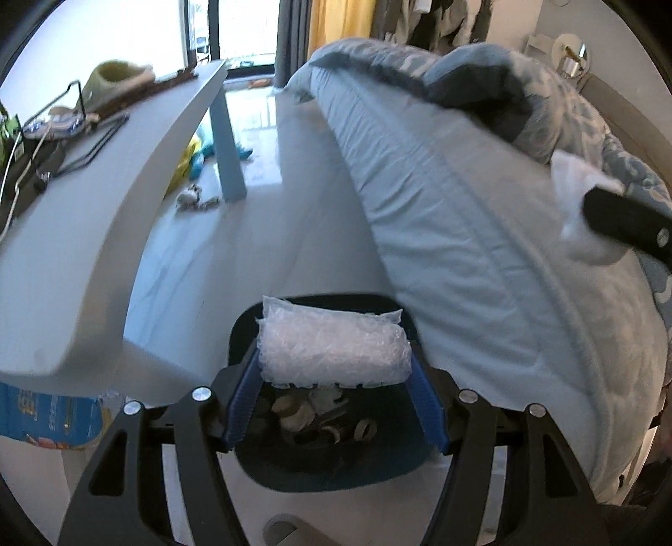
The span of the bubble wrap wad from edge to edge is 33mm.
The z-distance from the camera to the bubble wrap wad is 100mm.
